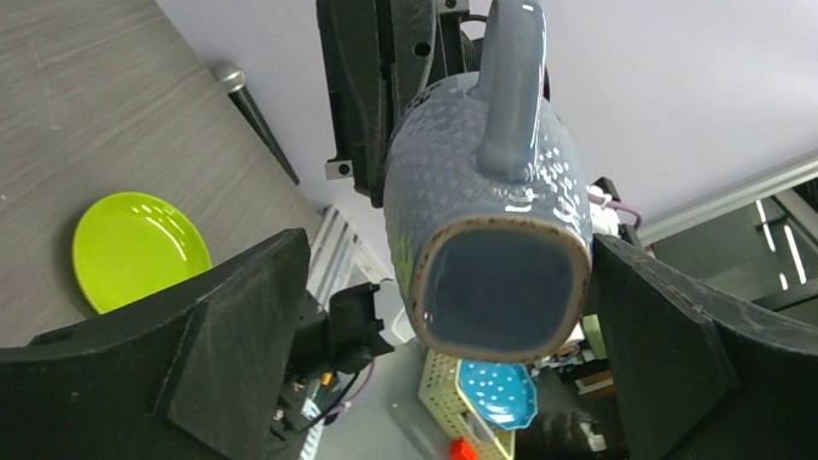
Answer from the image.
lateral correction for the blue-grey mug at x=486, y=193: Right.
